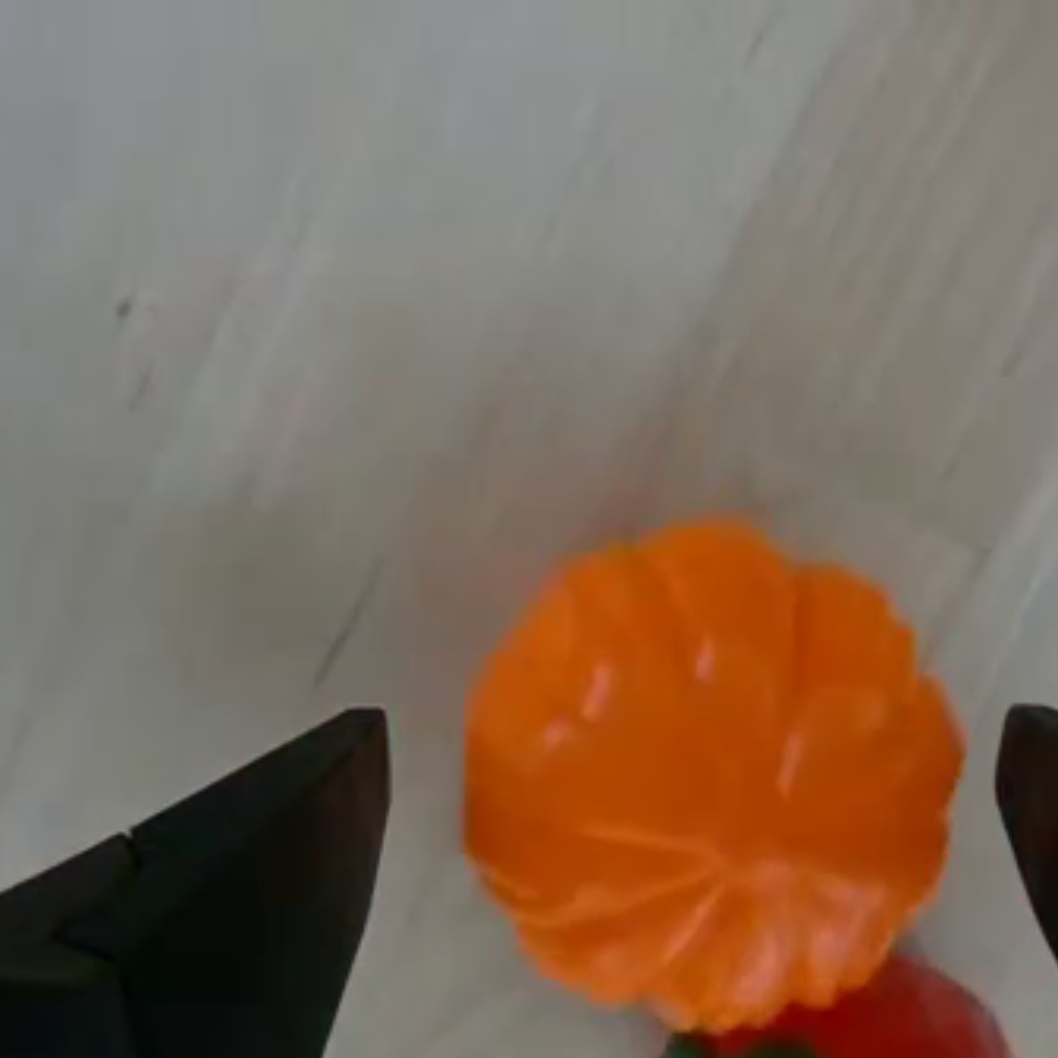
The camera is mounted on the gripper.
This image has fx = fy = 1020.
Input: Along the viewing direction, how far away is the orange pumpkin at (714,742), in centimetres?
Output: Maybe 8.8 centimetres.
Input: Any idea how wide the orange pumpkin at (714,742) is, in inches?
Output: Close to 1.8 inches.
